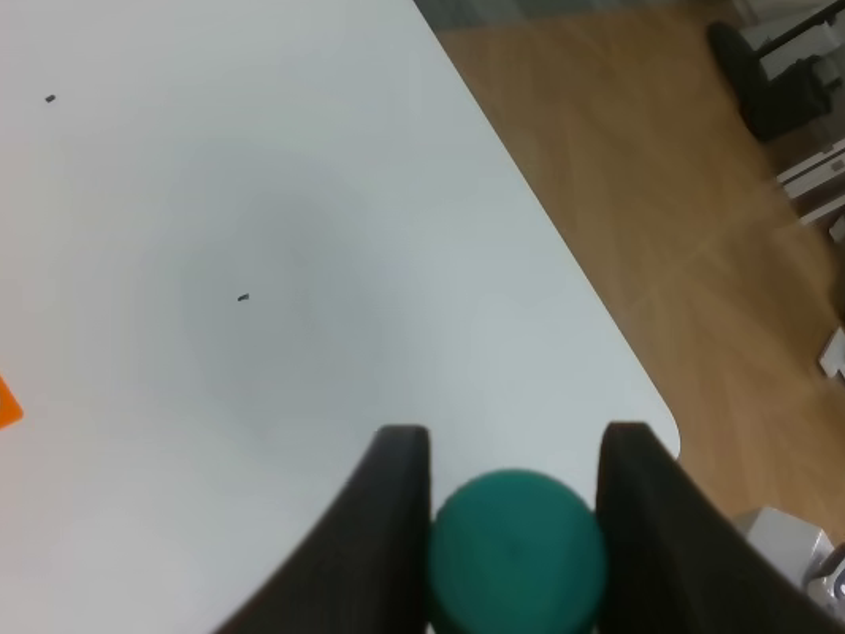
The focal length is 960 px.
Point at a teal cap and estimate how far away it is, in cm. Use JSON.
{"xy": [519, 563], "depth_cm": 10.3}
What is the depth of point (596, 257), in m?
1.667
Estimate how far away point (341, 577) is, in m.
0.086
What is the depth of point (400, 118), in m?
0.598
